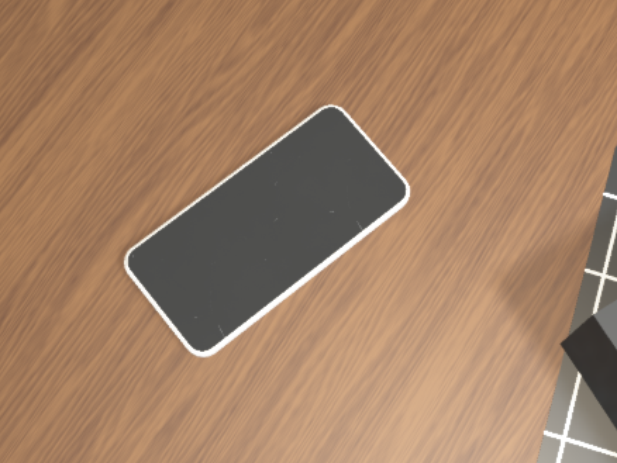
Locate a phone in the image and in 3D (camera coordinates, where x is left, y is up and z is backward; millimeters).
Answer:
(265, 230), at (25, 1, -672)

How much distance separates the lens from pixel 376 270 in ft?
2.215

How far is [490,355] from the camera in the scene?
0.662 metres

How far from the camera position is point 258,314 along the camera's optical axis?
658mm

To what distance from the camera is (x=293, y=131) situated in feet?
2.266

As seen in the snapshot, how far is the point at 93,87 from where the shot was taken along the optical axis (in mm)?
705

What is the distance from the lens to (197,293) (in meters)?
0.661

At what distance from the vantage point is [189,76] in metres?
0.709
